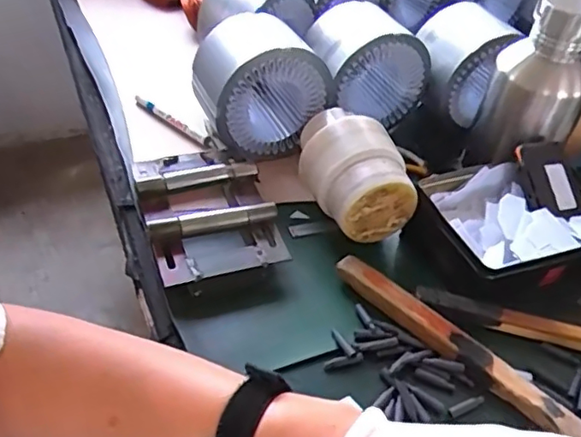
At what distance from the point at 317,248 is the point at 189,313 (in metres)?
0.170

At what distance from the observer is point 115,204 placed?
687mm

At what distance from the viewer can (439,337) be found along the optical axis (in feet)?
1.839

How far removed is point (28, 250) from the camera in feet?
5.637

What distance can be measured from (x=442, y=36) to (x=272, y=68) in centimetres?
30.6

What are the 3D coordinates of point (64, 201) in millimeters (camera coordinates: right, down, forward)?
(-729, -54, 1896)

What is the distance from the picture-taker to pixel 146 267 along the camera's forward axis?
61.6 cm

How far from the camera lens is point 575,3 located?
0.768 m

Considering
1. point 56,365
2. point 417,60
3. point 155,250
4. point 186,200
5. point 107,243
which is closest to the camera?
point 56,365

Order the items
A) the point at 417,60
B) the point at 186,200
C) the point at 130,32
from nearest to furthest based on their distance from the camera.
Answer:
the point at 186,200, the point at 417,60, the point at 130,32

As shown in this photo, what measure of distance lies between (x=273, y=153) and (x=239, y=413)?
48.8 centimetres

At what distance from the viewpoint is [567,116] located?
72.6cm

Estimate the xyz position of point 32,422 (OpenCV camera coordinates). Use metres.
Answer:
(-0.156, 0.123, 0.356)

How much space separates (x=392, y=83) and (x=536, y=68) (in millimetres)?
184

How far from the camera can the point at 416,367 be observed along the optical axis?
0.555 m

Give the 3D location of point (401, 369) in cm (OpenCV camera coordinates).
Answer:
(10.4, 14.2, 55.3)

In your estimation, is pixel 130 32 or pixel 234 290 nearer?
pixel 234 290

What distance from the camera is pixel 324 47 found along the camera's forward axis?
0.772 m

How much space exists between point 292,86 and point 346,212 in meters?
0.196

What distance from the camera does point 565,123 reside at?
73.1 centimetres

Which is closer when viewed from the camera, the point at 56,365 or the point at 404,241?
the point at 56,365

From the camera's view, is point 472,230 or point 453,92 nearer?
point 472,230

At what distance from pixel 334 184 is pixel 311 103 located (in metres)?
0.161
